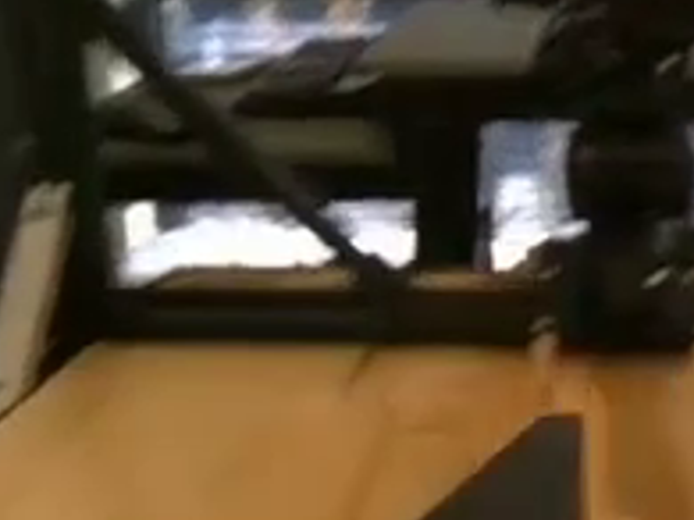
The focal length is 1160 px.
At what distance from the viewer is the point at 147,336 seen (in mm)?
828

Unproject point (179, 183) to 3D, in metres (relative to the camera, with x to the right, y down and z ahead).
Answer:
(-0.139, -0.068, 1.081)

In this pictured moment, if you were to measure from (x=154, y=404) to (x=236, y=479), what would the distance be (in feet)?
0.399

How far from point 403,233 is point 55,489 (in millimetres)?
561

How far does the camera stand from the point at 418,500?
58.5 centimetres

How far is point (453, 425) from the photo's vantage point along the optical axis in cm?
66.3

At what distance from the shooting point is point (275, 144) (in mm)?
1159

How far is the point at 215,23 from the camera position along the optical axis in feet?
12.703

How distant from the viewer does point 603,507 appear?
56.4cm

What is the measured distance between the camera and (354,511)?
1.913 ft

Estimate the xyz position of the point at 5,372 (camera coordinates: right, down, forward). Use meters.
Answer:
(-0.196, 0.067, 0.751)

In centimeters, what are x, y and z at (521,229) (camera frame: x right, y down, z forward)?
(16.6, -2.9, 108.4)

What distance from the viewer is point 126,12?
0.789m

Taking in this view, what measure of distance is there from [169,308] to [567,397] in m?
0.305

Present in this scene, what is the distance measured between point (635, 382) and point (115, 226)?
0.369 meters

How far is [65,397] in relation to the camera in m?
0.744
